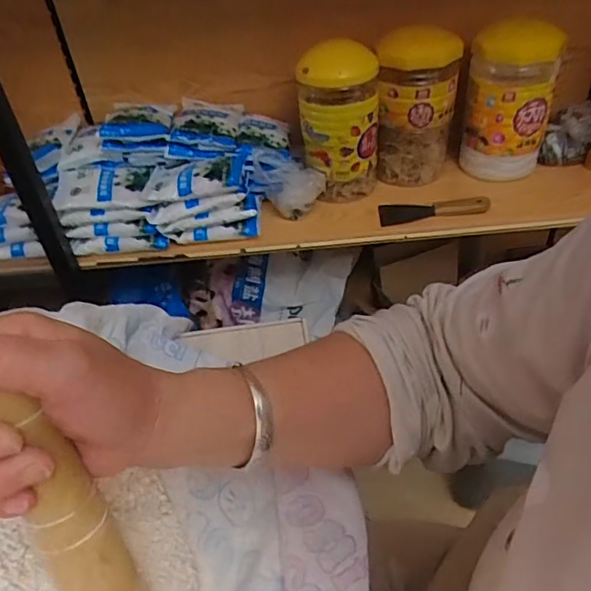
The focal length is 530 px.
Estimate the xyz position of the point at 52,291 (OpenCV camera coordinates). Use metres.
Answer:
(-0.404, -0.007, 0.884)

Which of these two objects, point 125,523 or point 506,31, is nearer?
point 125,523

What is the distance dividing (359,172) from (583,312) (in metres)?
0.75

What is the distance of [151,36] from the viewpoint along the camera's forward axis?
112.4 centimetres

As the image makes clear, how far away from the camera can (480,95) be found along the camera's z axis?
0.92 metres

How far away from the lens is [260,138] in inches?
38.29

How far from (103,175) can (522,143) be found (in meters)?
0.72

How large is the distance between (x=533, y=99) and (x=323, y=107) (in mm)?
354

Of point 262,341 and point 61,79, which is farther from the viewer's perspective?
point 61,79

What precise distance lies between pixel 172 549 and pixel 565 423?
0.796 feet

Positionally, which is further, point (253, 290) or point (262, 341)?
point (253, 290)

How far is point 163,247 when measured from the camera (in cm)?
89.6

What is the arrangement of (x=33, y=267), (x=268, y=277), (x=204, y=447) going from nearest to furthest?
(x=204, y=447)
(x=33, y=267)
(x=268, y=277)

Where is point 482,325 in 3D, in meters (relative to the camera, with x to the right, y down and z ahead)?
(0.106, 0.017, 0.301)

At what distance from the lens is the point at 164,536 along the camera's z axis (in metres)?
0.34

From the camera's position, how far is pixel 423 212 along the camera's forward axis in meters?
0.92

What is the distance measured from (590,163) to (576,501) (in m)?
0.91

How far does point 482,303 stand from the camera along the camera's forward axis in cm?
31.4

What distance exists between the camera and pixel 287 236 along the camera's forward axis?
2.950 ft

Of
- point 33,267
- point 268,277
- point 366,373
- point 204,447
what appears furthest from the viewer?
point 268,277

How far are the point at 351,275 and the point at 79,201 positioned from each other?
21.27 inches

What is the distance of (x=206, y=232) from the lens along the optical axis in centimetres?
89.2

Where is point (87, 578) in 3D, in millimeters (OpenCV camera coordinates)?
(-99, 134, 252)
